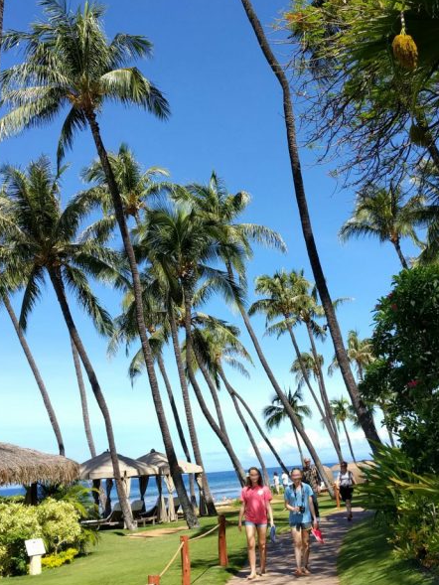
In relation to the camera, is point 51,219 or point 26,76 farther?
point 51,219

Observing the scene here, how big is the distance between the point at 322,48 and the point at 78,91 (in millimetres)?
14971

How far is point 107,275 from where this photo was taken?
28.0m

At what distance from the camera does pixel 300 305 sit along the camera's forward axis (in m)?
43.2

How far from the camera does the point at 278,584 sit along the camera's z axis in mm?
10279

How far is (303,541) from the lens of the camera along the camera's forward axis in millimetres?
10980

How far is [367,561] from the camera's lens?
10.3m

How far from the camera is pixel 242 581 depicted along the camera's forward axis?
10904mm

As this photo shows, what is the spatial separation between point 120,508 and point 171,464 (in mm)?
6105

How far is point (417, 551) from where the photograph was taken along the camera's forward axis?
29.9 ft

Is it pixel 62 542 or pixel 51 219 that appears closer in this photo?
pixel 62 542

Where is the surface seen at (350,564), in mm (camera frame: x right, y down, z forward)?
(2308, 4802, 10765)

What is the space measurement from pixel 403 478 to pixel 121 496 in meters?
15.2

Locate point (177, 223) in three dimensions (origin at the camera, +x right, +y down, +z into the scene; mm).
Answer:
(-1735, -2836, 25955)

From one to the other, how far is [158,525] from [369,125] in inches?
859

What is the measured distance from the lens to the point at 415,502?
375 inches

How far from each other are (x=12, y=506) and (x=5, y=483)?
74cm

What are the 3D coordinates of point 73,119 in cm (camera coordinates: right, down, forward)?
(-501, -592, 2163)

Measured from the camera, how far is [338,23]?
6754mm

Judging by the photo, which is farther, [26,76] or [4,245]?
[4,245]

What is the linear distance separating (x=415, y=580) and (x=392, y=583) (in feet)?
1.31

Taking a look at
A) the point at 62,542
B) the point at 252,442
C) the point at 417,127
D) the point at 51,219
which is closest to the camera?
the point at 417,127

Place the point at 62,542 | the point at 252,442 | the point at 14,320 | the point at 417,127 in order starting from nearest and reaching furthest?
the point at 417,127, the point at 62,542, the point at 14,320, the point at 252,442
